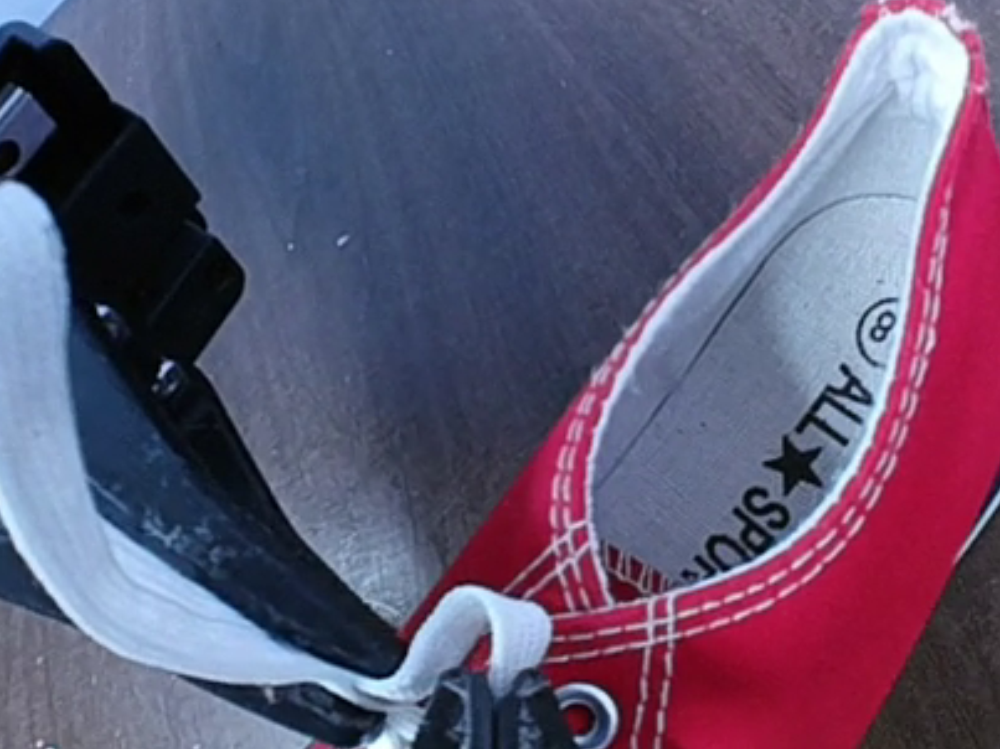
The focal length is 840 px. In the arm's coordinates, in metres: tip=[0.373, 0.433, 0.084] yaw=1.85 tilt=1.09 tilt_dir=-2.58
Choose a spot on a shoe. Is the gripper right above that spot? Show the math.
Shoe: at (743, 524)
Where the gripper would land: (662, 716)
Offset right in the image ≈ 0.026 m
Offset up in the image ≈ 0.028 m
Image right, in the arm's axes = (cos(yaw), sin(yaw)) = (cos(1.85), sin(1.85)) = (-0.276, 0.961)
Image up, in the arm's axes = (-sin(yaw), cos(yaw)) = (-0.961, -0.276)
Move = offset right · image right + offset up · image up = 0.026 · (-0.276, 0.961) + 0.028 · (-0.961, -0.276) = (-0.034, 0.017) m
New position = tip + move = (0.373, 0.433) + (-0.034, 0.017) = (0.339, 0.450) m
Distance to move = √((-0.034)² + 0.017²) = 0.038 m
Lined up (within 0.02 m)? 0.038 ≥ 0.02, so no
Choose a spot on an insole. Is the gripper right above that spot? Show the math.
Insole: at (735, 425)
Where the gripper would land: (662, 716)
Offset right in the image ≈ 0.028 m
Offset up in the image ≈ 0.042 m
Image right, in the arm's axes = (cos(yaw), sin(yaw)) = (cos(1.85), sin(1.85)) = (-0.276, 0.961)
Image up, in the arm's axes = (-sin(yaw), cos(yaw)) = (-0.961, -0.276)
Move = offset right · image right + offset up · image up = 0.028 · (-0.276, 0.961) + 0.042 · (-0.961, -0.276) = (-0.048, 0.015) m
New position = tip + move = (0.373, 0.433) + (-0.048, 0.015) = (0.325, 0.448) m
Distance to move = √((-0.048)² + 0.015²) = 0.050 m
Lined up (within 0.02 m)? 0.050 ≥ 0.02, so no
